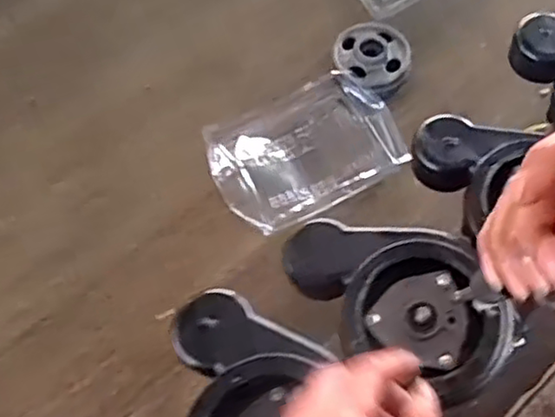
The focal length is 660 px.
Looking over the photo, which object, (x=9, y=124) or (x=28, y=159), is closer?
(x=28, y=159)

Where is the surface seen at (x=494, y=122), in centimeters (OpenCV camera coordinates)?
(25.8, -10.2, 75.3)

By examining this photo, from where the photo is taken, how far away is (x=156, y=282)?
0.704 meters

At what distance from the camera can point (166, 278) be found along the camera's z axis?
705mm

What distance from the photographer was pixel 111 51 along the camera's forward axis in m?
0.903

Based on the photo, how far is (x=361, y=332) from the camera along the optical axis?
0.444 m

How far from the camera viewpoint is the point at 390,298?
0.461 m

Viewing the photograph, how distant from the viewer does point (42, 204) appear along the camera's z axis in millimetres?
739

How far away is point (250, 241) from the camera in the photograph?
707mm

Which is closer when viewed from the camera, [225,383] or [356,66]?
[225,383]

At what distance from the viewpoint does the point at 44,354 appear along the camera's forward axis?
2.254 feet

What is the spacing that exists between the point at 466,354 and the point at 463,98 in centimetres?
41.3

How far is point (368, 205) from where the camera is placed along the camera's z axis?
71.7 centimetres

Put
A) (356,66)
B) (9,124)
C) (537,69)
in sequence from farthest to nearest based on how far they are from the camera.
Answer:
(9,124) > (356,66) > (537,69)

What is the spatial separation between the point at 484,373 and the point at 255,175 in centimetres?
34.0

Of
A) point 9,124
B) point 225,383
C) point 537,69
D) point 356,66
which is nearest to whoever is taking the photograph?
point 225,383

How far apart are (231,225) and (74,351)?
18.8cm

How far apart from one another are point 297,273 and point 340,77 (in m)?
0.324

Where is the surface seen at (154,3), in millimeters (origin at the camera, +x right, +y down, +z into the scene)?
(-156, -273, 919)

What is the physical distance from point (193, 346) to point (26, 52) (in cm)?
56.3

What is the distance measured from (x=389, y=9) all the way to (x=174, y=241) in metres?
0.381

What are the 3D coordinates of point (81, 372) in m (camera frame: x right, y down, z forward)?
(-0.173, 0.149, 0.657)
